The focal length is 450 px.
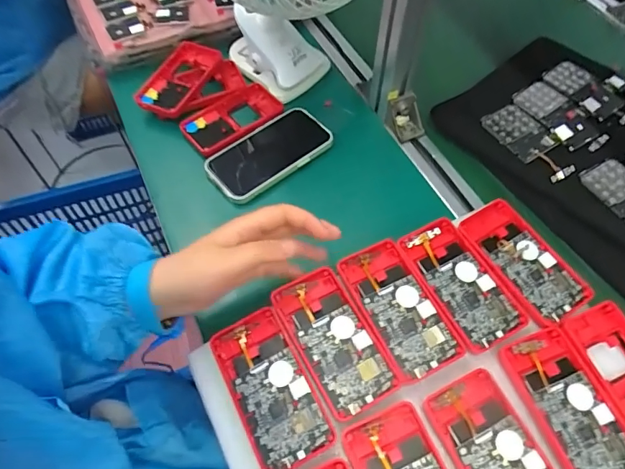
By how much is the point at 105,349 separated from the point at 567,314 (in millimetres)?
388

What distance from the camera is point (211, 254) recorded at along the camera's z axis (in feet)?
1.134

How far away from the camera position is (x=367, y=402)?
1.159 feet

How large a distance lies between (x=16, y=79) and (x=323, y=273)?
0.775 metres

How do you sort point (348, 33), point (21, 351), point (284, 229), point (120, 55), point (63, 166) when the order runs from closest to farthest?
point (21, 351) < point (284, 229) < point (120, 55) < point (348, 33) < point (63, 166)

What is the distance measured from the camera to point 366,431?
0.340 metres

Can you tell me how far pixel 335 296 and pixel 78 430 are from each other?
0.710 ft

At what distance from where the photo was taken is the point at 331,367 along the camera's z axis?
36.5 centimetres

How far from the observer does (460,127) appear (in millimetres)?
627

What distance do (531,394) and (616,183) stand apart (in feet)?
0.919

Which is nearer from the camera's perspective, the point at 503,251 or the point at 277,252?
the point at 277,252

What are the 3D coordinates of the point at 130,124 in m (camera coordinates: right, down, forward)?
(-0.235, -0.142, 0.580)

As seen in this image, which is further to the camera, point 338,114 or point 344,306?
point 338,114

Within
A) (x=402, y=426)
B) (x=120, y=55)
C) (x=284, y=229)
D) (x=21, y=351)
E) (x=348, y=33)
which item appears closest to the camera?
(x=21, y=351)

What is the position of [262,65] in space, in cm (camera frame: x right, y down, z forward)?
(-6.5, -21.9, 58.2)

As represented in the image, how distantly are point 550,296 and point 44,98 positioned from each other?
969 millimetres

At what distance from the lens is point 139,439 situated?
449 mm

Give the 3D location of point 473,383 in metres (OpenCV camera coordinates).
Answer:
(0.128, 0.118, 0.357)

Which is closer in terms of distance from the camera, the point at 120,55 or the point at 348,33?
the point at 120,55

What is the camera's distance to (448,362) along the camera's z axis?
37.1 centimetres

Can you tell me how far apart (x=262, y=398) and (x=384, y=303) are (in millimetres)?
130

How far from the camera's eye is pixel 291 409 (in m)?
0.349

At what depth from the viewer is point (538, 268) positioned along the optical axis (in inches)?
16.47
